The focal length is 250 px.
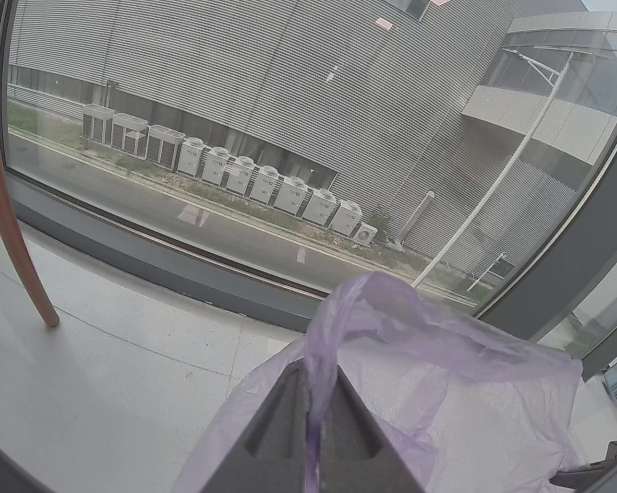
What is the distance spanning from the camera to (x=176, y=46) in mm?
291

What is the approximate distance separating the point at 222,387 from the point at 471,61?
0.68 meters

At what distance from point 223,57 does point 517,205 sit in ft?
2.07

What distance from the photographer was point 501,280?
56.6cm

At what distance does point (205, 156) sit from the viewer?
1.277 ft

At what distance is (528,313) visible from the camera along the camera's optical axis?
49.7 cm

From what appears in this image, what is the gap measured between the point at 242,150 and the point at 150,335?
1.188 ft

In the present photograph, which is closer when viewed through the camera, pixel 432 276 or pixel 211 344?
pixel 211 344

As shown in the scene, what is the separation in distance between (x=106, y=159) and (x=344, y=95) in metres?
0.45

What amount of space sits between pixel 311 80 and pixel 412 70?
157 mm

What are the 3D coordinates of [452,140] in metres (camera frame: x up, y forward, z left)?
(0.180, 0.373, -0.248)

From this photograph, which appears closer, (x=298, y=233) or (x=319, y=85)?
(x=319, y=85)

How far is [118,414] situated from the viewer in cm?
27.0

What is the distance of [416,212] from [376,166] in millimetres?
126

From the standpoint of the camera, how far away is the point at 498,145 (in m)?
0.37

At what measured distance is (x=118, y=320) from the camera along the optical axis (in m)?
0.37

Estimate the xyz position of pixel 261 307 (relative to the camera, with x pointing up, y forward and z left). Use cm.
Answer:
(-12.4, 49.8, 9.5)

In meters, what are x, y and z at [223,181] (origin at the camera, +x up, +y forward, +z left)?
(0.113, 0.417, 0.149)

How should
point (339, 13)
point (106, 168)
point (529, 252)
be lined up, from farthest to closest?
point (529, 252)
point (106, 168)
point (339, 13)

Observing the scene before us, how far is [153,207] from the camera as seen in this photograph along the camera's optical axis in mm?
445

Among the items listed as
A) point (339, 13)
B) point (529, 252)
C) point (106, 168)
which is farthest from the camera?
point (529, 252)

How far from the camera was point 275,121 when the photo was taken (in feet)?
1.18
